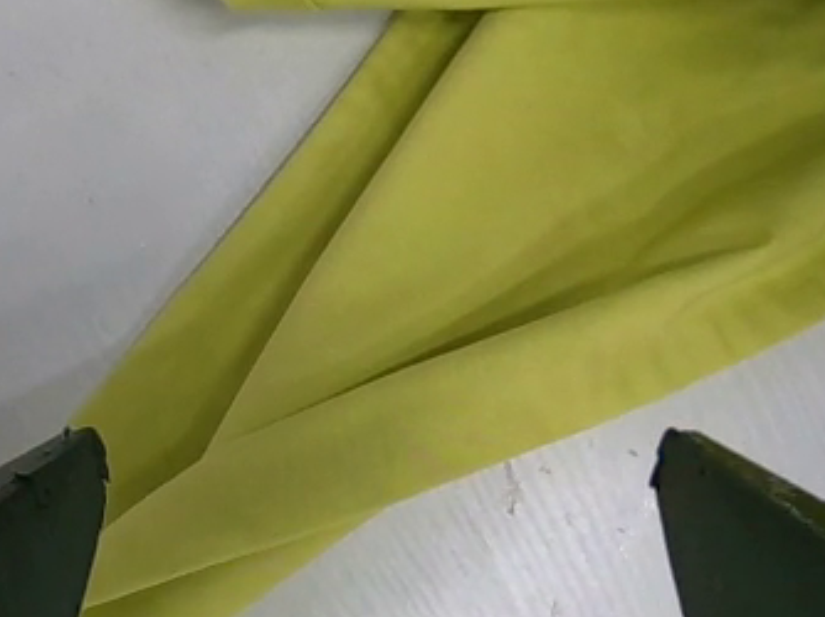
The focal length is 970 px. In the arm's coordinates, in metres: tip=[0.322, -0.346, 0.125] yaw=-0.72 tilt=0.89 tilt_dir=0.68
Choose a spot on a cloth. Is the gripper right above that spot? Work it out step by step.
Cloth: pixel (566, 201)
Going straight down, the gripper lands at: (316, 413)
Offset right in the image ≈ 0.069 m
Offset up in the image ≈ 0.053 m
Image right, in the arm's axes = (cos(yaw), sin(yaw)) = (cos(-0.72), sin(-0.72)) = (0.752, -0.659)
Image up, in the arm's axes = (-sin(yaw), cos(yaw)) = (0.659, 0.752)
Move = offset right · image right + offset up · image up = 0.069 · (0.752, -0.659) + 0.053 · (0.659, 0.752) = (0.087, -0.006) m
Target = tip + move = (0.322, -0.346) + (0.087, -0.006) = (0.409, -0.352) m
Length of the move = √(0.087² + (-0.006)²) = 0.087 m
Lined up (within 0.02 m)? 0.087 ≥ 0.02, so no
